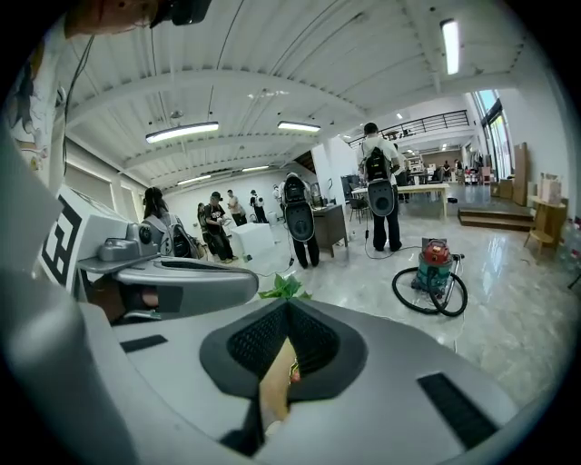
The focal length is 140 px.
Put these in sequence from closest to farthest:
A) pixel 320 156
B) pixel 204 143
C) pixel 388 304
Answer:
pixel 388 304, pixel 204 143, pixel 320 156

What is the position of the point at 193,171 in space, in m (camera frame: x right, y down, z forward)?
(-3.321, -2.111, 4.004)

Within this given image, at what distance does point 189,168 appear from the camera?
3662 mm

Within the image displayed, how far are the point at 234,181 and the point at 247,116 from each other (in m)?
3.44

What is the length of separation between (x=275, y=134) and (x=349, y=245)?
3567 millimetres

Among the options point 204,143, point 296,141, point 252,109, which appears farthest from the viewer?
point 296,141

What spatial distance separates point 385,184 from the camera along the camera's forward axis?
4.720 ft

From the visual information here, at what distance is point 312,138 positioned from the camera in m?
4.11

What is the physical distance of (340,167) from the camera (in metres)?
4.66

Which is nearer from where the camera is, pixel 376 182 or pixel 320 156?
pixel 376 182

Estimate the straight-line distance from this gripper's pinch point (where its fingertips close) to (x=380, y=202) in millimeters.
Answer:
1900

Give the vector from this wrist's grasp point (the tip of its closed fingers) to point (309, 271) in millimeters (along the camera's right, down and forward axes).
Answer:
(298, 522, 1839)

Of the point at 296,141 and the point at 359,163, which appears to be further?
the point at 296,141

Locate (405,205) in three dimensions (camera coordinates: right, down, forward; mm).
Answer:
(3113, -697, 3007)

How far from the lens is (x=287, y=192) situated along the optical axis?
1690 millimetres

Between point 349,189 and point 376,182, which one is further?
point 349,189

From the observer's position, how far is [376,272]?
1.48 metres

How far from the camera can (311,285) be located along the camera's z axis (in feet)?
5.32

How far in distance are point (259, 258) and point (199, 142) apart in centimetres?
300.4

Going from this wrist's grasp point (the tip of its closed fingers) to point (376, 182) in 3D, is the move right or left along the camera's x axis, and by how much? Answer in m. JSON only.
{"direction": "right", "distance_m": 1.101}

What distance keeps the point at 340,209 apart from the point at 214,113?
2.81 meters

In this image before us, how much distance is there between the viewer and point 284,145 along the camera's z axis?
438.7 cm

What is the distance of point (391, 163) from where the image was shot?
55.21 inches

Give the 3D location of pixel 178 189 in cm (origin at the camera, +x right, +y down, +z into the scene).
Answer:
(-436.4, -167.0, 443.3)

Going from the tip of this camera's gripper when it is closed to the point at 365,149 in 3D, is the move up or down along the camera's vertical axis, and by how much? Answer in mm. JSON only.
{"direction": "up", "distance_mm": 1149}

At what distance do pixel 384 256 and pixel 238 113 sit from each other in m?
3.53

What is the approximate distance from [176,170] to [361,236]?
18.127 feet
